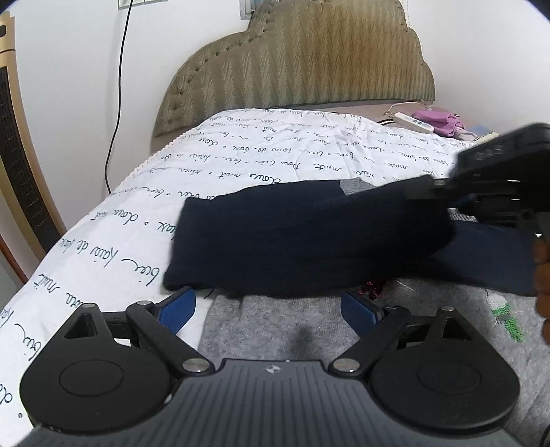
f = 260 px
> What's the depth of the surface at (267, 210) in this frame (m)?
0.280 meters
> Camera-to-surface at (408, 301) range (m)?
0.198 meters
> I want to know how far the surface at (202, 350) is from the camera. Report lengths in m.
0.161 meters
